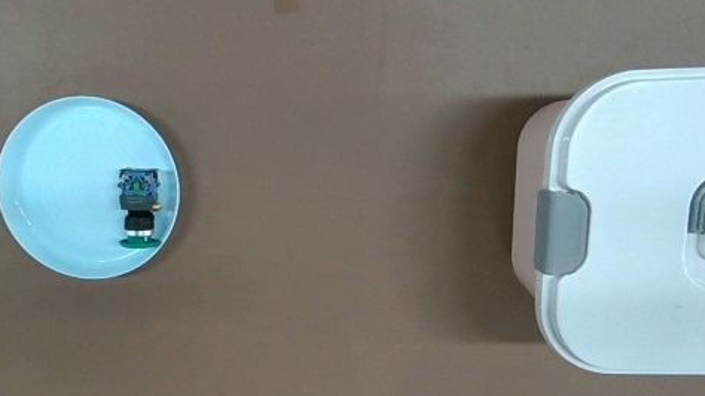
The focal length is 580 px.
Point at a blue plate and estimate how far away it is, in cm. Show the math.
Pixel: (64, 155)
Edge pixels: (88, 97), (88, 277)
Apparent span = 277 − 97 = 180 px
Actual span ≈ 18.3 cm
Depth = focal length × actual span / apparent span = 580 × 18.3 / 180 = 59.0 cm
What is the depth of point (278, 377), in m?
0.626
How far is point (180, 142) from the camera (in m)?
0.583
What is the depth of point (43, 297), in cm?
61.7
